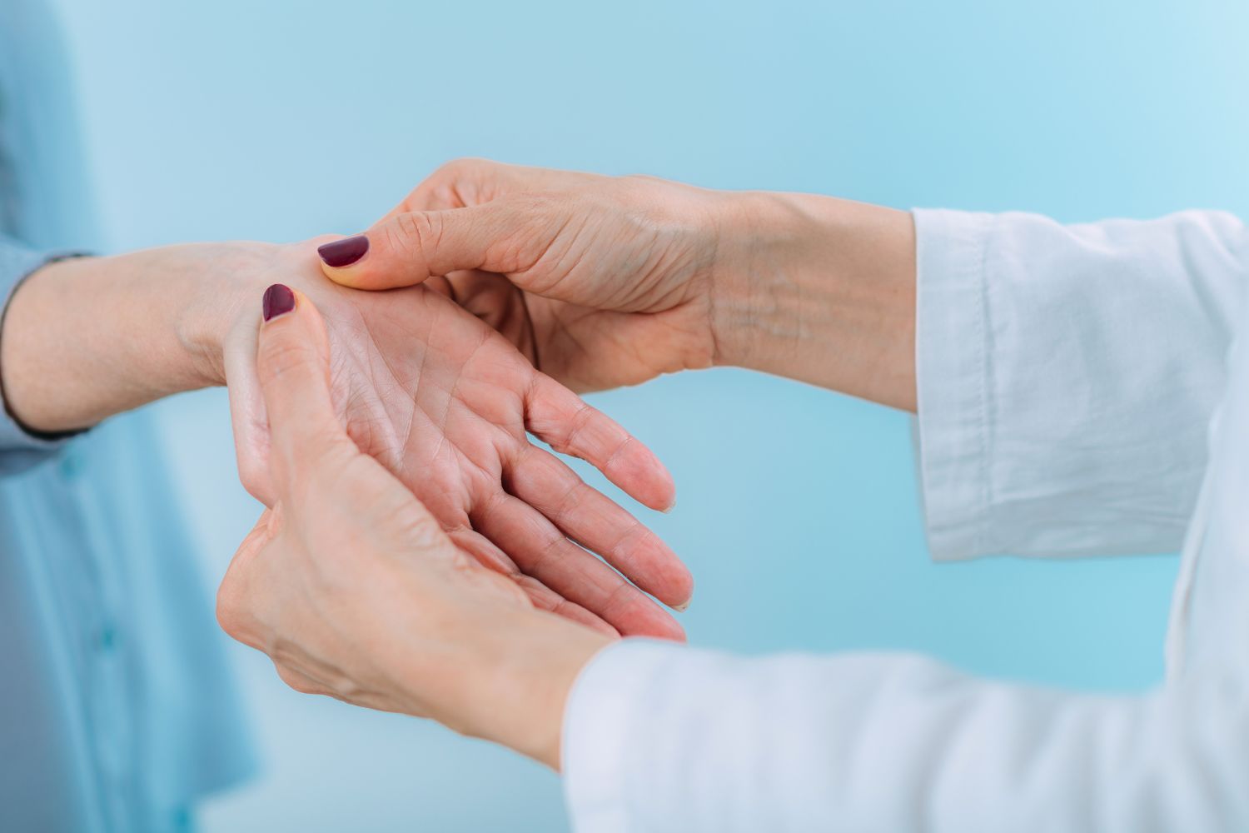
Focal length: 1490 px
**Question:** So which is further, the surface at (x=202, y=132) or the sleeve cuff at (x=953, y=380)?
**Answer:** the surface at (x=202, y=132)

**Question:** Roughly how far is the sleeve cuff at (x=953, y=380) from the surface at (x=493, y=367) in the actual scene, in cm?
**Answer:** 18.0 centimeters

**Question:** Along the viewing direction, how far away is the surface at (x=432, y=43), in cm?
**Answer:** 80.1 centimeters

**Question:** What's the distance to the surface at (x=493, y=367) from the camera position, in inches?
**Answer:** 22.9 inches

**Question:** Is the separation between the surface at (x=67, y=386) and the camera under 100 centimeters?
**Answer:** yep

